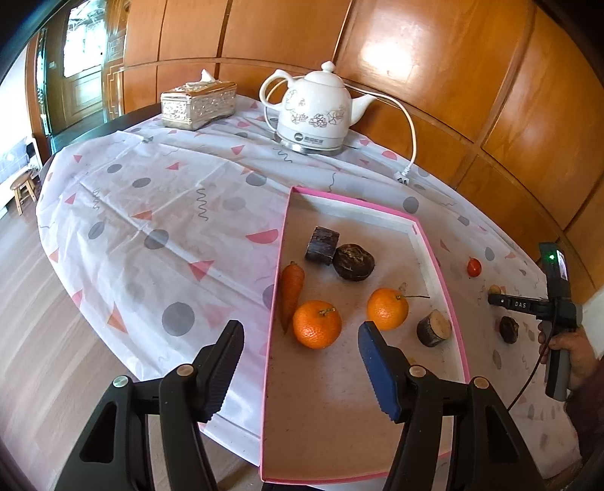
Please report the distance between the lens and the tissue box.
15.6 inches.
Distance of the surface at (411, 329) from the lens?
8.6 inches.
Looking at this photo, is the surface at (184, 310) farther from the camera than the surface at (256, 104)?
No.
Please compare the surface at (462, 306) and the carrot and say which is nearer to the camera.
The carrot.
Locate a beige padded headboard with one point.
Not in view.
